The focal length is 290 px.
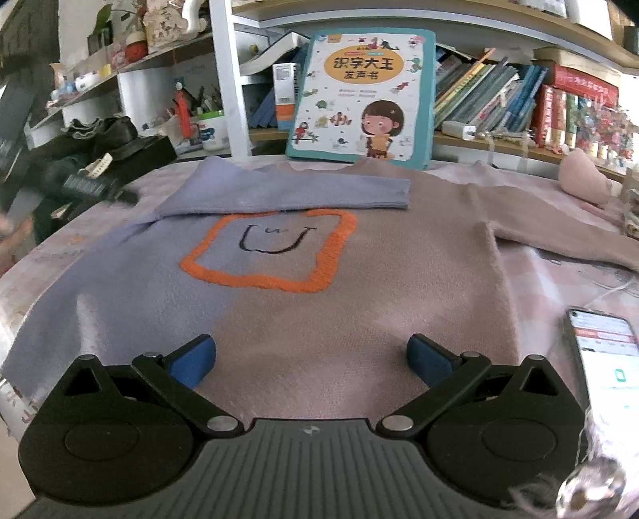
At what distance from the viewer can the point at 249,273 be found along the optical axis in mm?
222

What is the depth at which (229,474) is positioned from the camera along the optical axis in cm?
4.1

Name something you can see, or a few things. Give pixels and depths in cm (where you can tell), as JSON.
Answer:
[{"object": "picture book", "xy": [364, 96], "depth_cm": 44.1}, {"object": "lit phone", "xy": [603, 359]}, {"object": "bookshelf", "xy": [499, 100], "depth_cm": 43.9}, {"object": "knitted sweater", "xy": [360, 311], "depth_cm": 17.6}, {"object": "white cable", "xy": [615, 289]}, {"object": "pink plush", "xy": [583, 180]}]

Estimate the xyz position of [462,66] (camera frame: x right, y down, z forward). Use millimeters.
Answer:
(306, -395, 436)

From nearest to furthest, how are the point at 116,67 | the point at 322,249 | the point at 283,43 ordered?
the point at 322,249
the point at 283,43
the point at 116,67

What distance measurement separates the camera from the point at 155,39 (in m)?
0.47

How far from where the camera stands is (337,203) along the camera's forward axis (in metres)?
0.30

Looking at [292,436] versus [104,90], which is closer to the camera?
[292,436]

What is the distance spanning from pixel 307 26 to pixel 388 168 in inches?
19.85

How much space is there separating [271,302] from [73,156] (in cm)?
71.6

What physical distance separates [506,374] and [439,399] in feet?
0.09

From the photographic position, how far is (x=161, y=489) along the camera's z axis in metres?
0.04

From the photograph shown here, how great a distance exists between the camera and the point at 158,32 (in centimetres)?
46.0

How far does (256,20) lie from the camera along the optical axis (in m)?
0.50

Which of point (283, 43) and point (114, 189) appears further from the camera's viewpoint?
point (283, 43)

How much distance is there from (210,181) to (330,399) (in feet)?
1.13

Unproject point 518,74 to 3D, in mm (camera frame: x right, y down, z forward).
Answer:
(433, -393, 400)

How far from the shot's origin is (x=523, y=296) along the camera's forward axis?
0.17 meters
